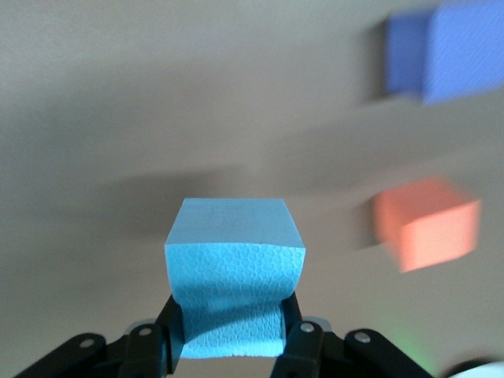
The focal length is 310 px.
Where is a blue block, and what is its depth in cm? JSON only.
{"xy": [235, 251], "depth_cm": 13.4}
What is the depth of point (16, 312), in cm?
35.1
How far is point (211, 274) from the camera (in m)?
0.14
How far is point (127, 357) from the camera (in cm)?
9.5
